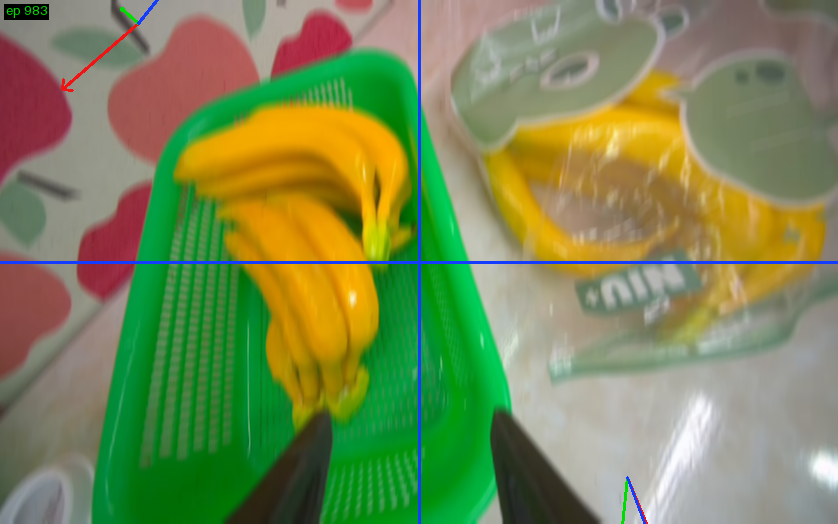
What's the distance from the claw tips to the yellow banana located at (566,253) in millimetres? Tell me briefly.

About 196 mm.

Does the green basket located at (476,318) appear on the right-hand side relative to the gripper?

Yes

